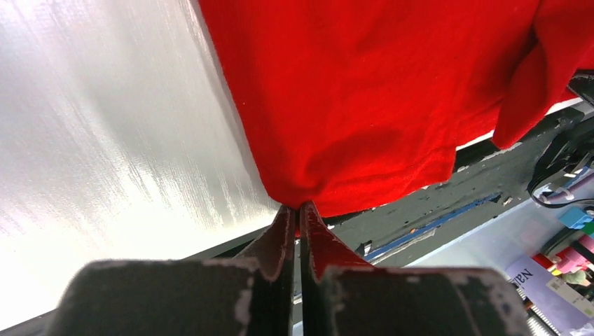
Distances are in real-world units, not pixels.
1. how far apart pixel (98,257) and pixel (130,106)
around 6.9 centimeters
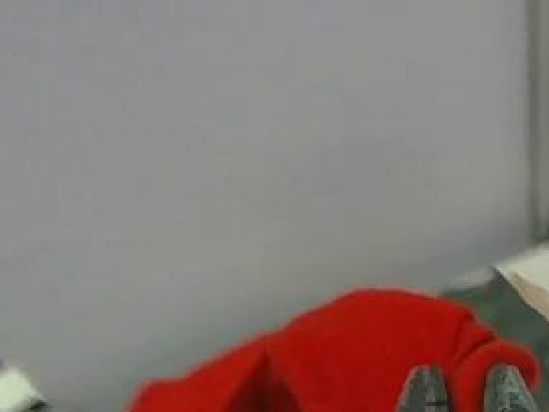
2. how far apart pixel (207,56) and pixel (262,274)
around 23.5 centimeters
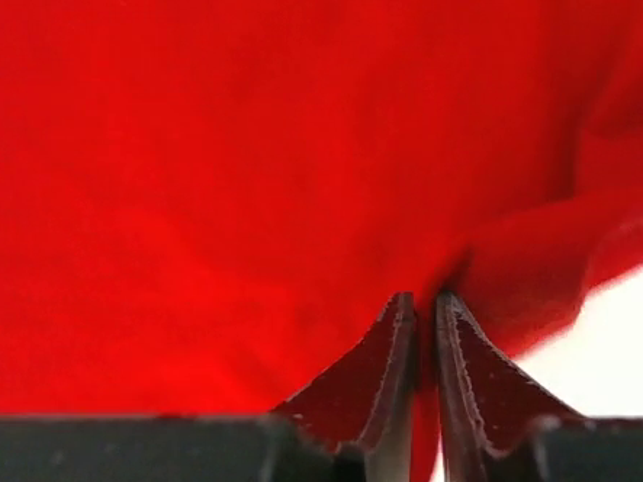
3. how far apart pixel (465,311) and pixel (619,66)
around 7.5 centimeters
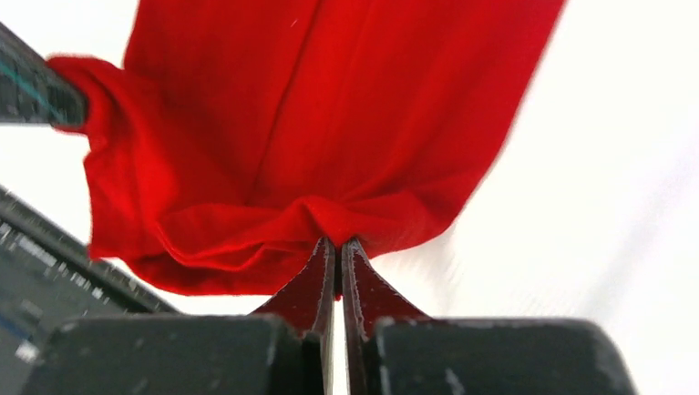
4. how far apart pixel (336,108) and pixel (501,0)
around 9.7 centimeters
